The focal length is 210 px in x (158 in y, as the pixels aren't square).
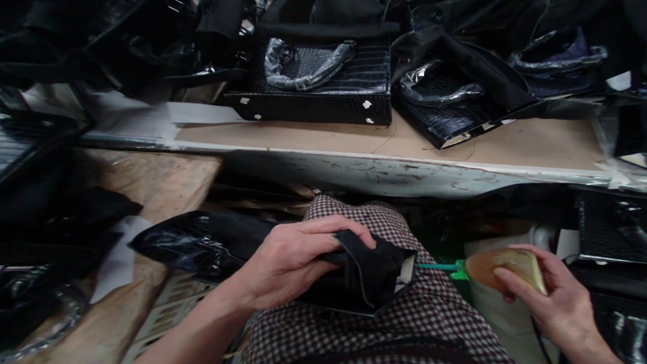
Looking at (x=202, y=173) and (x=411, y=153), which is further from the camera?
(x=202, y=173)

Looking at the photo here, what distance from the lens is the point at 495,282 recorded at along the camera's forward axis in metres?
0.20

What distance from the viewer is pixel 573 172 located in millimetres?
223

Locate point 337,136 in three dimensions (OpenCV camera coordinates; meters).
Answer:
(0.026, -0.104, 0.361)

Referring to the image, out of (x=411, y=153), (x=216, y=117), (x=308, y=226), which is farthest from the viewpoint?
(x=216, y=117)

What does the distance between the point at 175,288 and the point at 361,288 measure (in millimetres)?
399

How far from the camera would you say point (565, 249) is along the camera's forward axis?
0.28m

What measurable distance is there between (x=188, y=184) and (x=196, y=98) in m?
0.23

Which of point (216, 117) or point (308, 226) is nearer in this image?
point (308, 226)

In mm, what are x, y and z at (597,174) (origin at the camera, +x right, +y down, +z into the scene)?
(396, -14, 214)

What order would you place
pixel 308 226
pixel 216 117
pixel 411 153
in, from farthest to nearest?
pixel 216 117 → pixel 411 153 → pixel 308 226

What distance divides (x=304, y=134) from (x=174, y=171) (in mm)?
248

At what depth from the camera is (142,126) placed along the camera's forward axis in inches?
18.74

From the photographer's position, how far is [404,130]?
0.33 meters

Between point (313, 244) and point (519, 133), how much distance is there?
37.5 centimetres

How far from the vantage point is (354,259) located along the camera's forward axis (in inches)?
6.60

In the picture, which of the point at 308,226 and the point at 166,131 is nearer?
the point at 308,226

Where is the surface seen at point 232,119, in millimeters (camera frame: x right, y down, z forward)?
(-148, -143, 397)

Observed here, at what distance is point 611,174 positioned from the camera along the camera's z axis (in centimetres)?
20.8

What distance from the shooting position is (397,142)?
32.1cm

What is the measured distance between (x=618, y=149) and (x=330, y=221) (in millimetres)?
422

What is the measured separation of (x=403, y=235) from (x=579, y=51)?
0.54 metres

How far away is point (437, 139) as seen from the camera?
0.27 m
